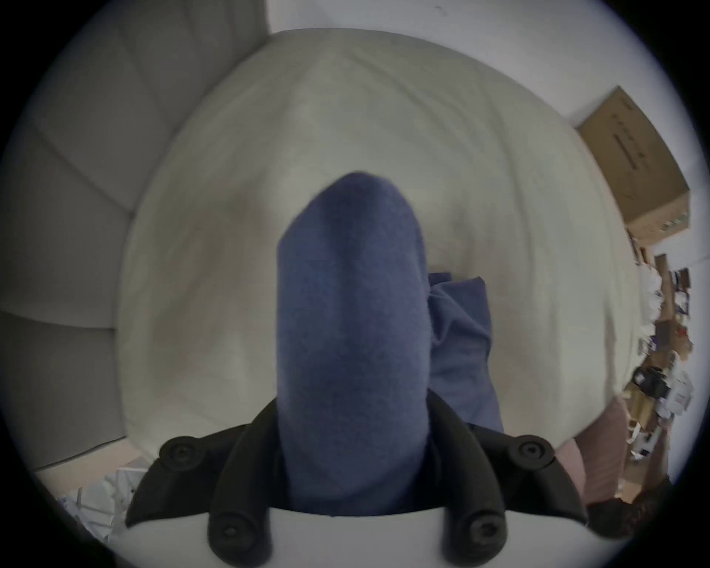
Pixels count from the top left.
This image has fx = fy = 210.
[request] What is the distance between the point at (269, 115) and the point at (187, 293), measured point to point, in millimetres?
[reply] around 252 millimetres
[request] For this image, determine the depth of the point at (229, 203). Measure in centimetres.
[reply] around 18.6 centimetres
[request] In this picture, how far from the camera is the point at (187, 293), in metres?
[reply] around 0.167 metres
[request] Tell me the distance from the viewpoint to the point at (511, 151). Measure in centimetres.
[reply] around 23.9 centimetres
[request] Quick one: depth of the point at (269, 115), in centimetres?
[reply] around 21.3 centimetres
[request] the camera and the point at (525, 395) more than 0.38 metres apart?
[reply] no
